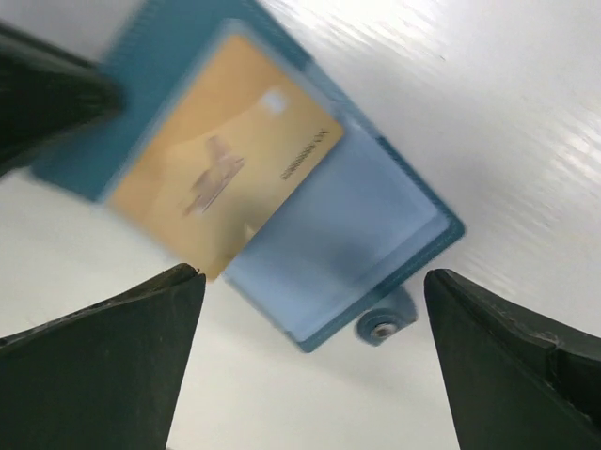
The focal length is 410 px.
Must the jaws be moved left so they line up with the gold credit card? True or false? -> True.
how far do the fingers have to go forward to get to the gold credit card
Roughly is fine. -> 5 centimeters.
